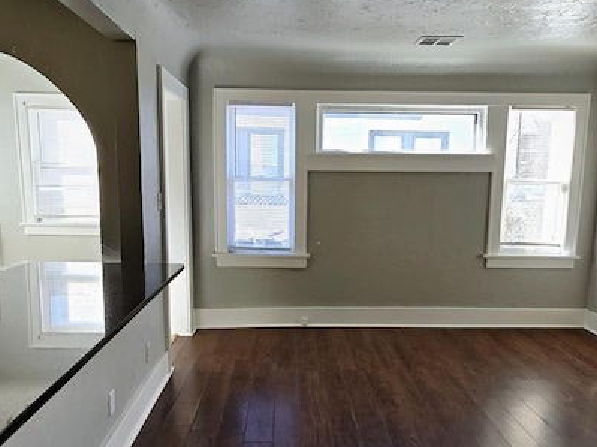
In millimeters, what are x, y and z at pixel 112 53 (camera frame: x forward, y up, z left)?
(2768, 935, 1022)

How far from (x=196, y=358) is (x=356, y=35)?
106 inches

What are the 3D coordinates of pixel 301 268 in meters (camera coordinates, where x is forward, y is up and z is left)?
(4.50, -0.43, -0.03)

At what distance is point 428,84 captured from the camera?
4.39m

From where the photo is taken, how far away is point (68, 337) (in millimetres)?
1591

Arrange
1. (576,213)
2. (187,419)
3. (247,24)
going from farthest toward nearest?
(576,213) → (247,24) → (187,419)

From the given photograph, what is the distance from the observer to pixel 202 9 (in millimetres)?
3080

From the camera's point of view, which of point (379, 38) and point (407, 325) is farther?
point (407, 325)

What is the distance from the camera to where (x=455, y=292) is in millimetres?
4552

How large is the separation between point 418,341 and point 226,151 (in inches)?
94.0

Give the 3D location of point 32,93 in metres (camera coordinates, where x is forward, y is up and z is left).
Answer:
(5.17, 1.33, 2.75)

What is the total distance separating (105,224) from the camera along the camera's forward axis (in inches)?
112

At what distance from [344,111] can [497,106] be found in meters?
1.36

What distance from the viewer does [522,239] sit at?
15.0 feet

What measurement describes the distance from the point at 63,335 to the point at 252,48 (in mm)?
2975

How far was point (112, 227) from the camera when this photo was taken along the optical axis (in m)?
2.85

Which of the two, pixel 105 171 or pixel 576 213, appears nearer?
pixel 105 171

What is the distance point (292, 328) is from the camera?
14.7ft

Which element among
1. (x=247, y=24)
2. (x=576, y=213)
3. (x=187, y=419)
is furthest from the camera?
(x=576, y=213)

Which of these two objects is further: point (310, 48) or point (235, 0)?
point (310, 48)

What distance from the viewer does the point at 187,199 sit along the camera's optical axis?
4.19 m

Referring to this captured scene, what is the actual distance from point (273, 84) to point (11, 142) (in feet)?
9.58

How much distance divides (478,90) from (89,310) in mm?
3783
